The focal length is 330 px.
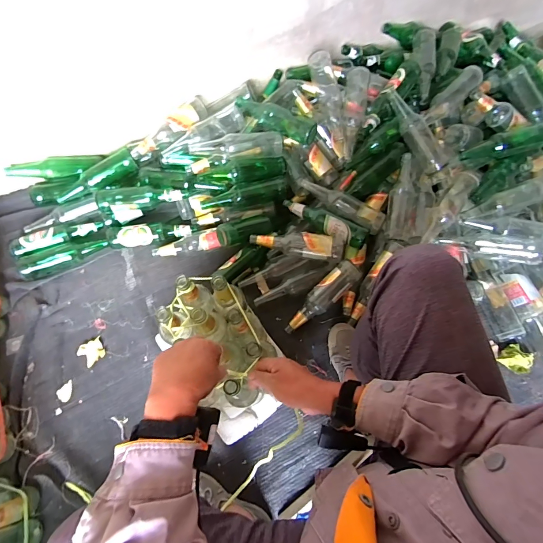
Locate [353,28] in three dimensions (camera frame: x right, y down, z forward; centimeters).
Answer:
(26.2, -77.1, 110.5)

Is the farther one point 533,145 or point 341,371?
point 533,145

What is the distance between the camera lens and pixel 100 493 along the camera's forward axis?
0.356 metres

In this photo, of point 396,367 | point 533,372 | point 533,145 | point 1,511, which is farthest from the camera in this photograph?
point 533,145

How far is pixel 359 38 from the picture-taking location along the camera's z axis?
1144 millimetres

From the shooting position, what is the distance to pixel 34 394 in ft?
3.040

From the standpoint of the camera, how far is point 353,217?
0.999 meters

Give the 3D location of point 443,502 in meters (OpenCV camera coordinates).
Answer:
(0.134, 0.181, 0.250)

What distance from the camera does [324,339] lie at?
3.124 feet

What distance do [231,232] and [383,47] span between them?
87.9cm

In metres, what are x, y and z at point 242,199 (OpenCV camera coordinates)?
(-0.089, -0.219, 1.040)

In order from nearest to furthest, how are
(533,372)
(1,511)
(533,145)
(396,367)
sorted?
(396,367), (1,511), (533,372), (533,145)

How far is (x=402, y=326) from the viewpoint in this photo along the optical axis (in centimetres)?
48.3

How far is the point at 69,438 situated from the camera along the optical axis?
866 millimetres

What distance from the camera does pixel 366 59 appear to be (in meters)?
1.098

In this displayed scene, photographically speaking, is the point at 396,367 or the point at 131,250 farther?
the point at 131,250

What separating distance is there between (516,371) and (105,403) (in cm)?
115.1

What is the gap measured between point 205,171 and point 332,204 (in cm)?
39.1

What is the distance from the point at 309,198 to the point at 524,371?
2.658ft

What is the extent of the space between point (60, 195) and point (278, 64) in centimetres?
81.6

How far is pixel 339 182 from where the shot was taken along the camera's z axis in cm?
113.1

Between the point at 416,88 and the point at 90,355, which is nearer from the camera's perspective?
the point at 90,355

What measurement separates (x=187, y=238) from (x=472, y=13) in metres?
1.317
